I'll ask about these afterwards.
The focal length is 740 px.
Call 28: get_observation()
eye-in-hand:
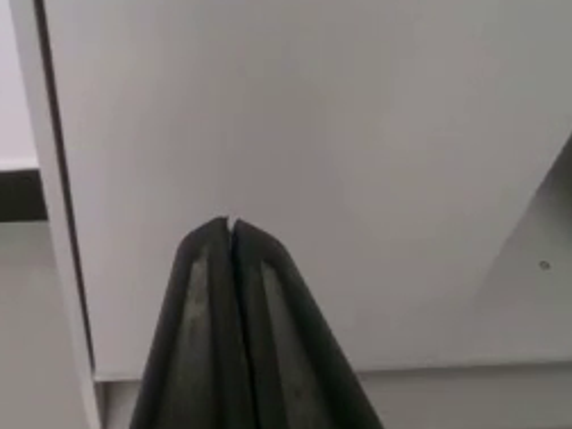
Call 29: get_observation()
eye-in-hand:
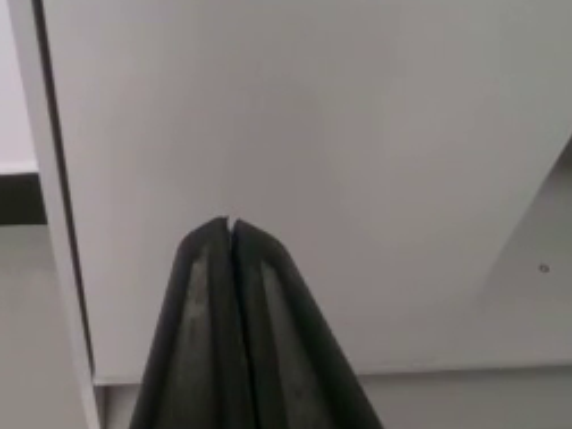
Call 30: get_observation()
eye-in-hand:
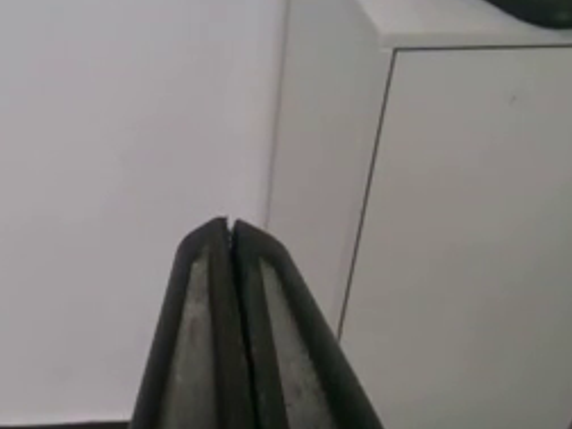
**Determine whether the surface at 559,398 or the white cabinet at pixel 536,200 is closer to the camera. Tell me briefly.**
The white cabinet at pixel 536,200 is nearer.

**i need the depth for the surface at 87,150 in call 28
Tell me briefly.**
It's roughly 13.6 in from the lens.

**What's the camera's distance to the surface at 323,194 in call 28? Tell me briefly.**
Roughly 15.8 in.

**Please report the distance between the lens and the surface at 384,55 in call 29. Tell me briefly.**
The camera is 13.3 in from the surface at 384,55 in call 29.

